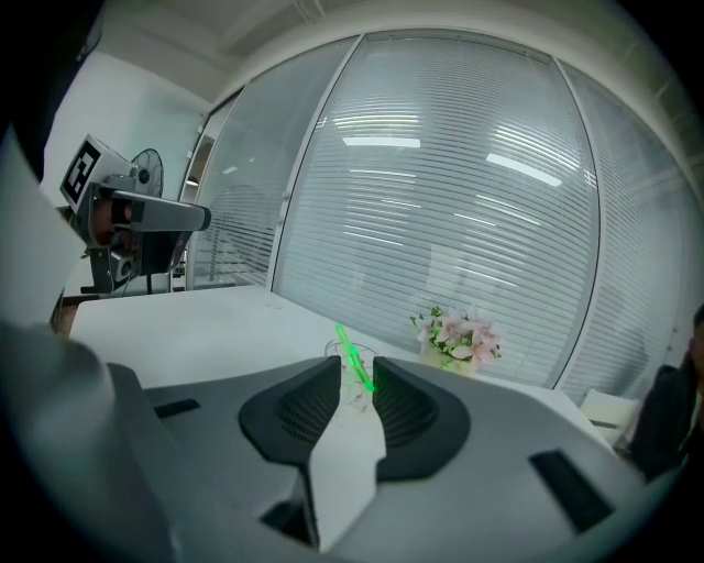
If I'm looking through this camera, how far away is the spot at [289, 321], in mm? It's roughly 460 mm from the lens.
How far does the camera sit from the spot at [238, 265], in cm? It's roughly 71.5 cm from the lens.
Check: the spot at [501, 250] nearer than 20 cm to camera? no
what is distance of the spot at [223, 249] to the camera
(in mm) It's about 766 mm away.
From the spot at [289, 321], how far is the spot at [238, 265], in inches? They're about 19.5 in apart.
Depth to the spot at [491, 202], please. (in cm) Estimated at 35.7 cm.
